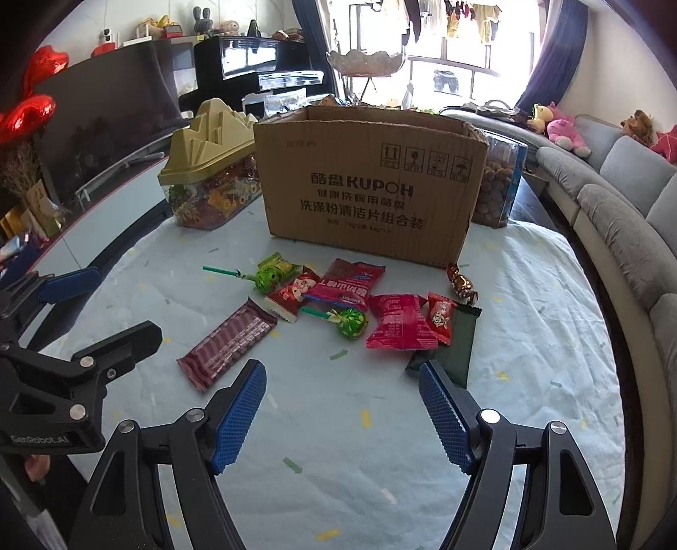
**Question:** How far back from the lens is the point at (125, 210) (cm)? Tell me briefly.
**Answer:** Maybe 84.1 cm.

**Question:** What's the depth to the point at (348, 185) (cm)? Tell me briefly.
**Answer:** About 24.1 cm.

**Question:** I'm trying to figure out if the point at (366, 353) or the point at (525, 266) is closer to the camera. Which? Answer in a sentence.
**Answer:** The point at (366, 353) is closer.

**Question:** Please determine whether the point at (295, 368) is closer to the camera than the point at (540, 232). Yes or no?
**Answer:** Yes.

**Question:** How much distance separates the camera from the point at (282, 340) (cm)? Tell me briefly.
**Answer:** 22.0 cm or so.

